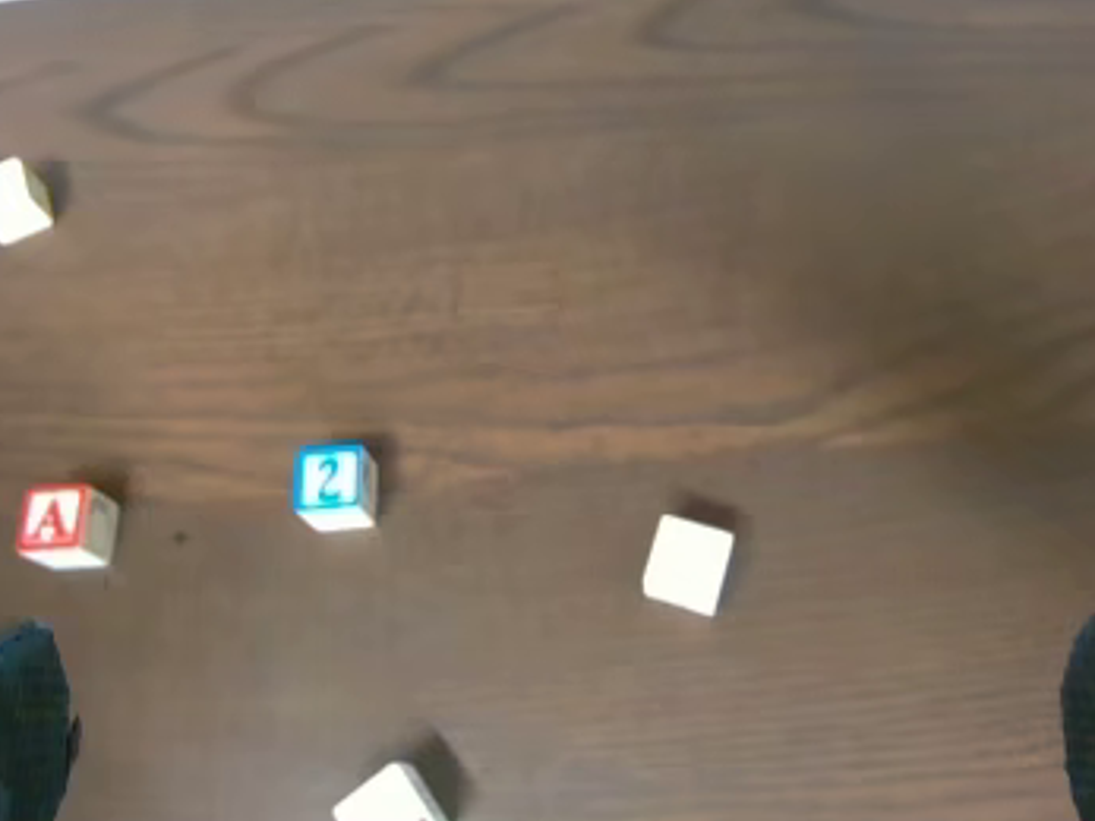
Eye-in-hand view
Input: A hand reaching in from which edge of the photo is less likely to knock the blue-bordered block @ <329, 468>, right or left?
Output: Right.
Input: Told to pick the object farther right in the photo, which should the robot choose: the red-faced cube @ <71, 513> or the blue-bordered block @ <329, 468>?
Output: The blue-bordered block.
